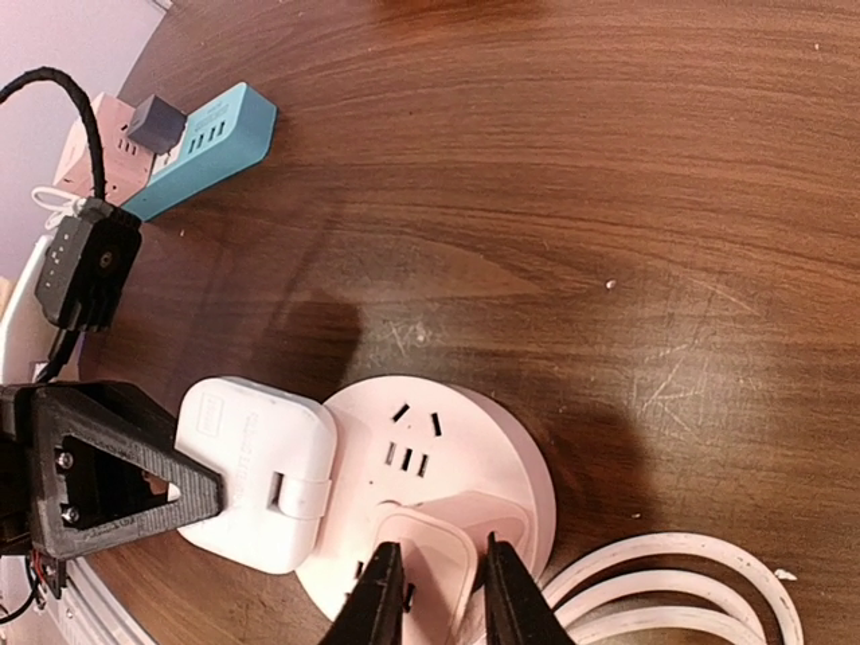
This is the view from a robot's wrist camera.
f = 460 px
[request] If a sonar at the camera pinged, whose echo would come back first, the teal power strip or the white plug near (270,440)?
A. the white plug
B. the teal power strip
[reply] A
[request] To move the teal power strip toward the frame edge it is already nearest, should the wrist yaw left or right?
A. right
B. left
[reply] A
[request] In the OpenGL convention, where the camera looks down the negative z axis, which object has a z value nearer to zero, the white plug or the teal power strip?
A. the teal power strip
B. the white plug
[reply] B
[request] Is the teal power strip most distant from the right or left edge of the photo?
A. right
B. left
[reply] A
